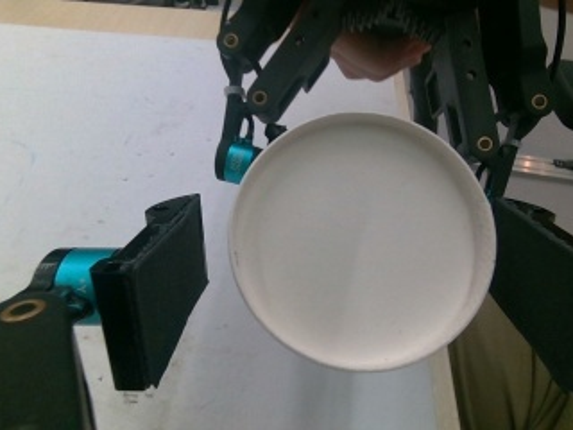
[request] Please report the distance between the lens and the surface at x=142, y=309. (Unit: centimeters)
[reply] About 7.6 centimeters.
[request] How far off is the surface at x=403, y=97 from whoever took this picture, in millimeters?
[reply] The depth is 387 millimeters.
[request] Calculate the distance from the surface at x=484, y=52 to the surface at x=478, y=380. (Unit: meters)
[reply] Best guess: 0.259 meters.
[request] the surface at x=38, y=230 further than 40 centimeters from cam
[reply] no
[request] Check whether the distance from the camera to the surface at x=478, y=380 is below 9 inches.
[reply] no
